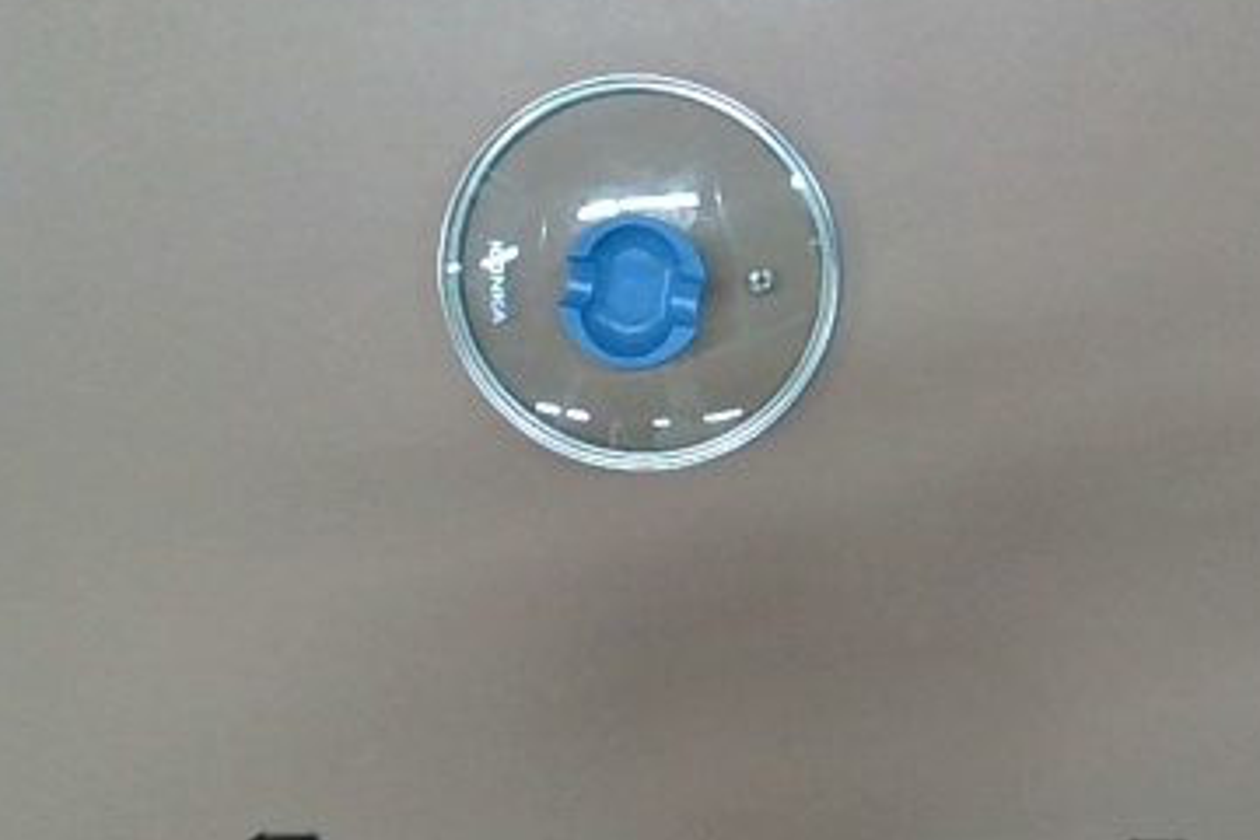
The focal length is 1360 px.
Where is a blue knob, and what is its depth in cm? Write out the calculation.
Pixel: (631, 302)
Opposite edges: (617, 367), (647, 219)
Size in the image = √((647 - 617)² + (367 - 219)²) = 151 px
Real size ≈ 6.0 cm
Distance = focal length × real size / size in the image = 1360 × 6.0 / 151 = 54.0 cm
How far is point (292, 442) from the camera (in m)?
0.596
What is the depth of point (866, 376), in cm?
60.1
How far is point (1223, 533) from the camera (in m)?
0.622
